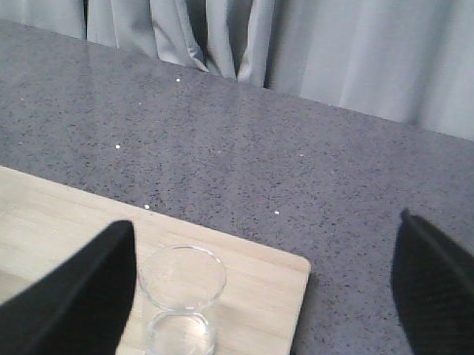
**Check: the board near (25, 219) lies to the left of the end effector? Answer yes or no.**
yes

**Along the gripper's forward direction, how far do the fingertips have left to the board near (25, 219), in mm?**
228 mm forward.

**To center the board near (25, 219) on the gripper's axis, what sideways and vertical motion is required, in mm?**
189 mm left / 133 mm down.

